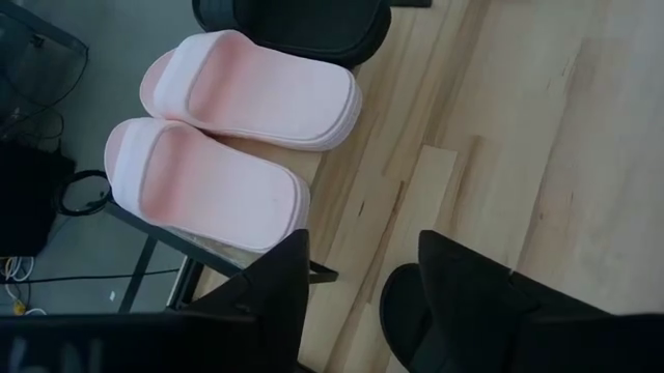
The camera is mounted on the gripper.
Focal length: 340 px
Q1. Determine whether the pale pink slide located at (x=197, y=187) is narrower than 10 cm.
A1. yes

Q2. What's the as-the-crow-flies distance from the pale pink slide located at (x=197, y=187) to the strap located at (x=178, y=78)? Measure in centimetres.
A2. 9.8 cm

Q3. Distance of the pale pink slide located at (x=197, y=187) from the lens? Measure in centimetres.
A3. 30.0 cm

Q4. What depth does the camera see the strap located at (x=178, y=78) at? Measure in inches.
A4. 11.6 in

